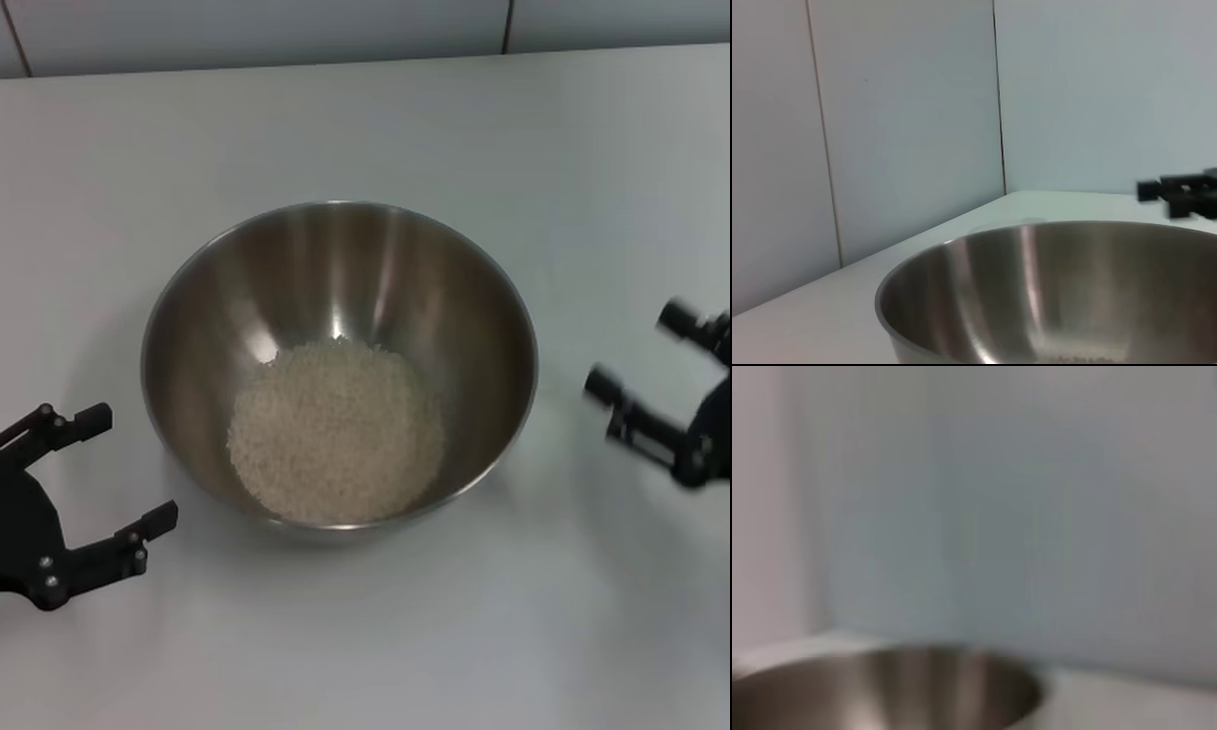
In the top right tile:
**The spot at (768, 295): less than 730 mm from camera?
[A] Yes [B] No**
A

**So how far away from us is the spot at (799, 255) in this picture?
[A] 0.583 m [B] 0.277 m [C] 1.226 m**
A

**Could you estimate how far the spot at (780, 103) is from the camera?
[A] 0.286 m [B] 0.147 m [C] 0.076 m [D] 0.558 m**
D

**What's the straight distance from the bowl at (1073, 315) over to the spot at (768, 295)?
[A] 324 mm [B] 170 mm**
A

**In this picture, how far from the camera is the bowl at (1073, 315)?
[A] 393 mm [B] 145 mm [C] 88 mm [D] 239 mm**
A

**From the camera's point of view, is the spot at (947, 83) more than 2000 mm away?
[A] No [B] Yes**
A

